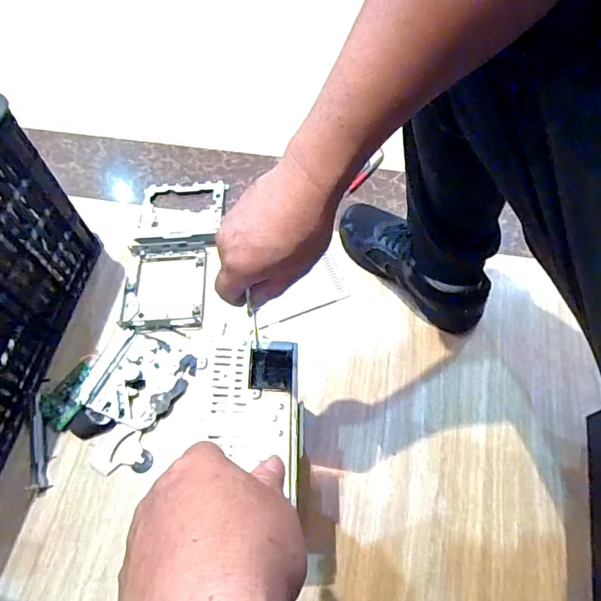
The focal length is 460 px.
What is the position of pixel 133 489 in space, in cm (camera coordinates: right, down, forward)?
(-22.0, 24.9, 61.1)

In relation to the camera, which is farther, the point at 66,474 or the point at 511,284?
the point at 511,284

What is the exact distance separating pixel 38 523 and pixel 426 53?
680 mm

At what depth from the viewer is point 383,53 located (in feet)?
0.91

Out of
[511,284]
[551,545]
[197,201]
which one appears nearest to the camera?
[551,545]

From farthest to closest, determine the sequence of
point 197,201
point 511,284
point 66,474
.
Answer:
1. point 197,201
2. point 511,284
3. point 66,474

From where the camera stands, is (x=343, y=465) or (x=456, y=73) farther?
(x=343, y=465)

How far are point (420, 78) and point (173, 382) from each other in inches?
20.78

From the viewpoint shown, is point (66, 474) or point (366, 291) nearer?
point (66, 474)

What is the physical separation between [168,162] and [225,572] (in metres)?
0.83

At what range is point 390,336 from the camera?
0.69 meters

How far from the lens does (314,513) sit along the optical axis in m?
0.59

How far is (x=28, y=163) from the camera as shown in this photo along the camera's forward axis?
0.61 m

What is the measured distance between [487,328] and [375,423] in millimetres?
225

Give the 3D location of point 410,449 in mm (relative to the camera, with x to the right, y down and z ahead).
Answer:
(146, 197, 613)

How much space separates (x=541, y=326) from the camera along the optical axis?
2.269 feet

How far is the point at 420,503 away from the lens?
0.58m

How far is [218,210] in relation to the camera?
0.80 metres

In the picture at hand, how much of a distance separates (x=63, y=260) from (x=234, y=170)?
0.34 metres

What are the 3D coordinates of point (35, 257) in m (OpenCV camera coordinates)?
(-0.371, -0.061, 0.650)

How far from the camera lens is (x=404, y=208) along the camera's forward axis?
2.661ft

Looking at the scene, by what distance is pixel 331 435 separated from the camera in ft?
2.05
